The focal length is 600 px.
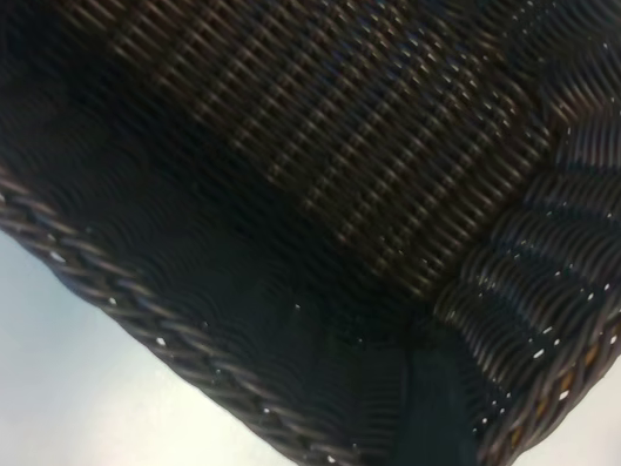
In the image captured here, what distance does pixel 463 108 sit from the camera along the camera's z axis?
258 mm

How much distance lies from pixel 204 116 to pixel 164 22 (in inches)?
1.69

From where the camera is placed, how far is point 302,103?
0.848ft

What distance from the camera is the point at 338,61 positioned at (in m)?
0.257

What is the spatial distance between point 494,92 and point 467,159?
0.101 feet

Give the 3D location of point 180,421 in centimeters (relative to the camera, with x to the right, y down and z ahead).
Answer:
(-6.5, 9.4, 30.8)

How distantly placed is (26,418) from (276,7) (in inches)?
9.15

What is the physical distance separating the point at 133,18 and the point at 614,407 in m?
0.293

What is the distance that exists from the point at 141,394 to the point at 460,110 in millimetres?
206

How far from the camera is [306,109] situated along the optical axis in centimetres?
25.9

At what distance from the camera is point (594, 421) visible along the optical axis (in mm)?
305

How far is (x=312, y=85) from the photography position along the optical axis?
0.258m

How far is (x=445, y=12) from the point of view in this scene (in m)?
0.252

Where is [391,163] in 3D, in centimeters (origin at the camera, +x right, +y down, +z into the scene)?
(3.5, -3.0, 26.1)

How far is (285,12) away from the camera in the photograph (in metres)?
0.255

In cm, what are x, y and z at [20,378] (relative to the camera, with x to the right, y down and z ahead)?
(-14.3, 7.2, 30.8)

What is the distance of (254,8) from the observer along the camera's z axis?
0.835 feet

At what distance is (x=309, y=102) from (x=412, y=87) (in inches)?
1.78
